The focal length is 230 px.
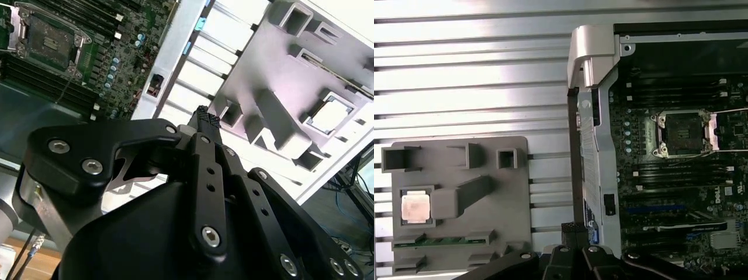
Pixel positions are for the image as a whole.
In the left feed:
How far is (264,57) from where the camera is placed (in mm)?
337

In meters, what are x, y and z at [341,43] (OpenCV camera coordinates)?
(0.218, -0.135, 0.321)

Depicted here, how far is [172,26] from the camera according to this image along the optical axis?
0.171 m

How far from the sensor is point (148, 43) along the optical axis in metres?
0.318

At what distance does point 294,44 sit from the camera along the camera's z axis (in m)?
0.325

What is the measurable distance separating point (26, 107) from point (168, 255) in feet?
1.199

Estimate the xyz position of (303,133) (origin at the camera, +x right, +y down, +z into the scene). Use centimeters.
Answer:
(12.7, -0.5, 25.1)

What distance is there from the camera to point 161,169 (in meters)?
0.110

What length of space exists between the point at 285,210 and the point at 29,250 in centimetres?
59.5

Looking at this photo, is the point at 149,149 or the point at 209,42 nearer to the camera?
the point at 149,149

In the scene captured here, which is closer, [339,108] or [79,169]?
[79,169]

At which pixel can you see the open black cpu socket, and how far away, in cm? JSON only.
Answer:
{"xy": [49, 41], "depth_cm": 32.0}

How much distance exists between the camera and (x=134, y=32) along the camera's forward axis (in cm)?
31.2

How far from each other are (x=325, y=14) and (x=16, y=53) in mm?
434

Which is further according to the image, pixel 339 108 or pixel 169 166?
pixel 339 108

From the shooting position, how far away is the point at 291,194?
485mm

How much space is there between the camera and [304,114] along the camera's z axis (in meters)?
0.379

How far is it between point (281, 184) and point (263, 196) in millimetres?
416
